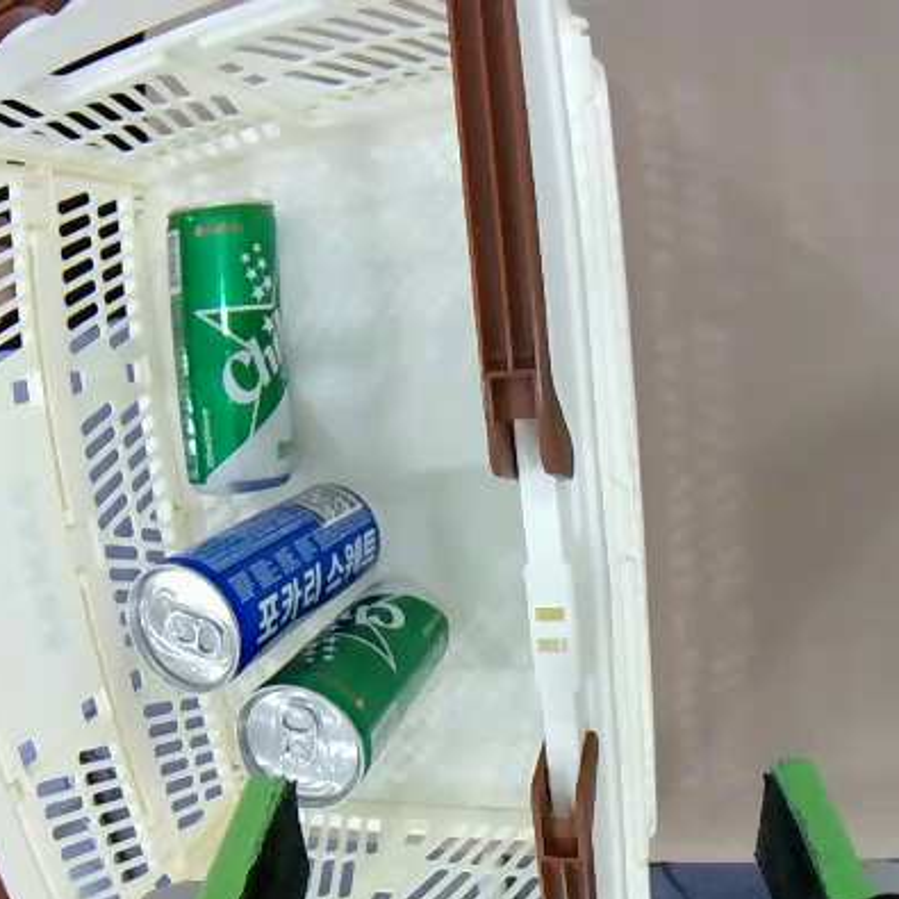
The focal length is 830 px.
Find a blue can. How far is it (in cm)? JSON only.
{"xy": [256, 583], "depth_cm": 29.6}
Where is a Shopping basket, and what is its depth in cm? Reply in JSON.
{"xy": [490, 228], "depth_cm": 15.4}
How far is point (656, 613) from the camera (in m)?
0.387
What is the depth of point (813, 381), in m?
0.340
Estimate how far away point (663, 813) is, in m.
0.418
